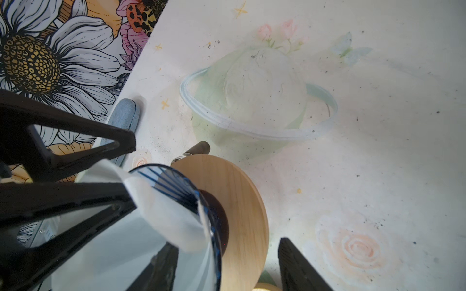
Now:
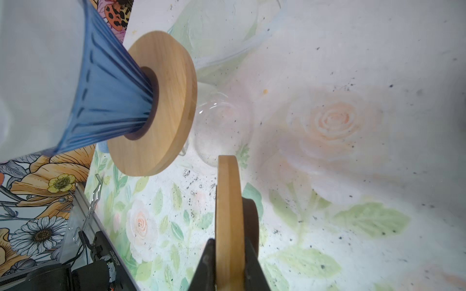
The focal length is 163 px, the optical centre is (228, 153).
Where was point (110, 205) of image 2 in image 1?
hidden
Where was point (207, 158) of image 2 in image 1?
hidden
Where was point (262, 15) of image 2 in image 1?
[310, 112]
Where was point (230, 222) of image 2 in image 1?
moved
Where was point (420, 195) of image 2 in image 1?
out of view
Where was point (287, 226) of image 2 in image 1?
out of view
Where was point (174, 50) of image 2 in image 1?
[254, 208]
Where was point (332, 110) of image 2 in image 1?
[360, 239]
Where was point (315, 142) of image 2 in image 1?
[338, 261]
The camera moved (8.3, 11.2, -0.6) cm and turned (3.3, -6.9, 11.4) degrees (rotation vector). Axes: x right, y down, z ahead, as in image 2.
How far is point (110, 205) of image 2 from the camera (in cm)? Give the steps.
Same point in image 1: hidden, so can't triangulate
Depth by eye ≈ 40.4 cm
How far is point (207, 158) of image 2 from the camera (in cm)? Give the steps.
Same point in image 1: hidden, so can't triangulate
Depth by eye ≈ 25.4 cm
